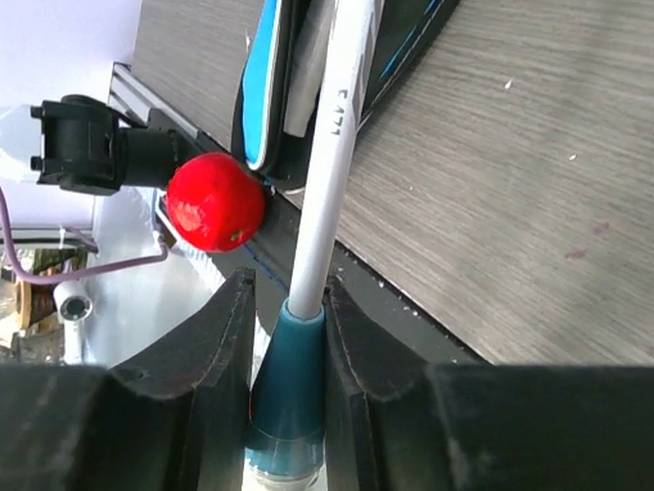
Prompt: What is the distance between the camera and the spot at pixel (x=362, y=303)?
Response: 332 millimetres

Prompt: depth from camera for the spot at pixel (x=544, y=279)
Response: 238 millimetres

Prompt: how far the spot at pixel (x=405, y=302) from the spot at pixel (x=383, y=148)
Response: 95 millimetres

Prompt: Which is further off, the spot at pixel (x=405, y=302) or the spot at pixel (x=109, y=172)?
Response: the spot at pixel (x=109, y=172)

